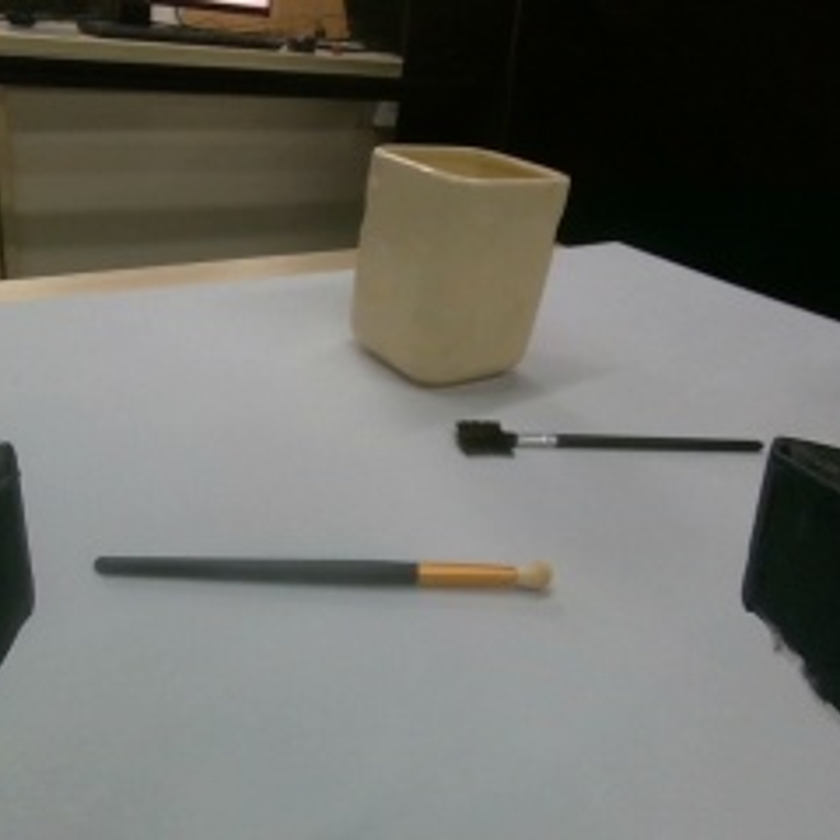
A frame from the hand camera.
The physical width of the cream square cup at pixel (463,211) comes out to 97 mm.
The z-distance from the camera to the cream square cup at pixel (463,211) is 356 mm.
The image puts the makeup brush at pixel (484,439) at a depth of 357 mm.
